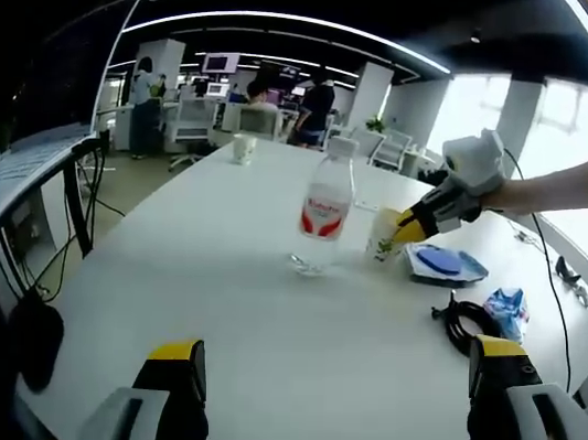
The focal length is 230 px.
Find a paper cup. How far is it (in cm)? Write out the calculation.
Position in the image: (382, 247)
Edges: (380, 261), (393, 210)
Size in pixels = √((393 - 380)² + (261 - 210)²) = 53 px
Physical size ≈ 8.3 cm
Distance = focal length × physical size / size in pixels = 230 × 8.3 / 53 = 36.0 cm
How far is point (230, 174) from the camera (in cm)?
53.7
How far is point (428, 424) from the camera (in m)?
0.161
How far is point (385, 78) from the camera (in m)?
4.582
